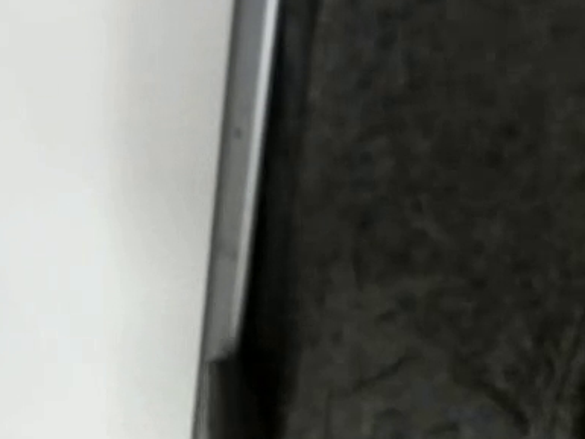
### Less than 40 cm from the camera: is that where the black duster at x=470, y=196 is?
yes

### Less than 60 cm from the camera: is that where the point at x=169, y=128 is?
yes

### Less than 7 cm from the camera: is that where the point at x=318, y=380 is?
no

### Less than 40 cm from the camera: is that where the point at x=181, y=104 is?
yes

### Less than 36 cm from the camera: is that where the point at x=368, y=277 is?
yes

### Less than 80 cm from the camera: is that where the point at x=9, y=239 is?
yes

